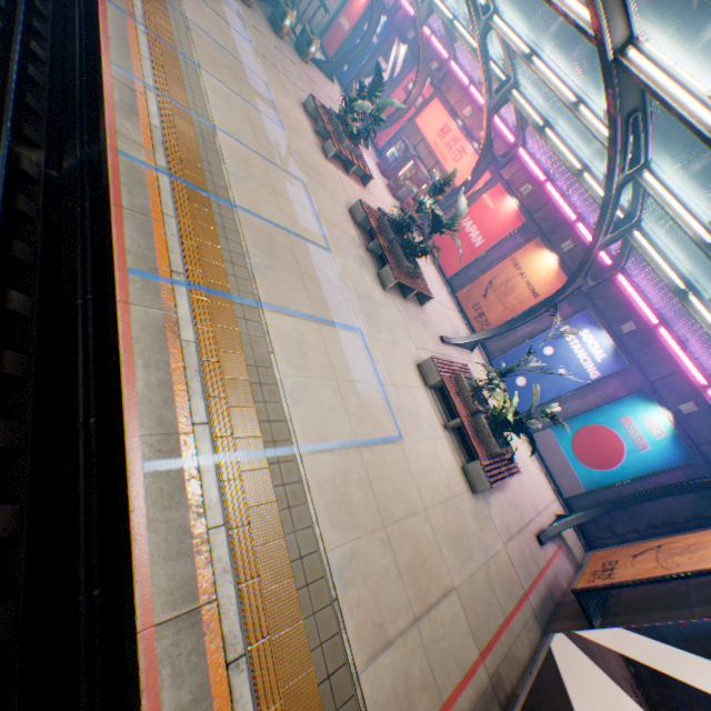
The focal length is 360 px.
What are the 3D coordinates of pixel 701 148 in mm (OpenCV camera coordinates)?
(27621, -16537, 28375)

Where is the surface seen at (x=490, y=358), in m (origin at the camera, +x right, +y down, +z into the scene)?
(6.30, 0.13, 16.59)

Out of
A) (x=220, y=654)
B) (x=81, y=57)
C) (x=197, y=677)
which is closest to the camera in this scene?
(x=197, y=677)

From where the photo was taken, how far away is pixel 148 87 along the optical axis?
8.27 m

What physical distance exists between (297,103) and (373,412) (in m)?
15.2

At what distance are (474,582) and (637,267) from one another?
12.9m

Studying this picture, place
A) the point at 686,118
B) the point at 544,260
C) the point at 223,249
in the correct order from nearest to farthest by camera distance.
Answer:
the point at 686,118 < the point at 223,249 < the point at 544,260

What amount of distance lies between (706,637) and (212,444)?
285 inches

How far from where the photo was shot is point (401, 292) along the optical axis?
1330 centimetres

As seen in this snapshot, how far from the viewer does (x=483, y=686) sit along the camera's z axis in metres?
6.27

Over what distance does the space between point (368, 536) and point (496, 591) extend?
4113mm

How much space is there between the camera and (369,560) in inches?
231

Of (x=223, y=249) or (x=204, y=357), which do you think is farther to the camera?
(x=223, y=249)

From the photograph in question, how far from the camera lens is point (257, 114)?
12.0m

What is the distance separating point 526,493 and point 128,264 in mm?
12966

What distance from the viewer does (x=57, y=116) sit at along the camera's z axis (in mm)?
7773

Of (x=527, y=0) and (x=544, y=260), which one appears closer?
(x=544, y=260)

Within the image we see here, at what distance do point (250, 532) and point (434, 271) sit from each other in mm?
16294

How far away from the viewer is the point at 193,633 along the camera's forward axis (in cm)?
376

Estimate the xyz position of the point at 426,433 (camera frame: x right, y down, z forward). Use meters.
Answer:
(1.85, 2.05, 9.31)

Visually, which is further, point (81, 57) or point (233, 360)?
point (81, 57)

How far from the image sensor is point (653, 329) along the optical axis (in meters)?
12.1

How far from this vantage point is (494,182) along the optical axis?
686 inches
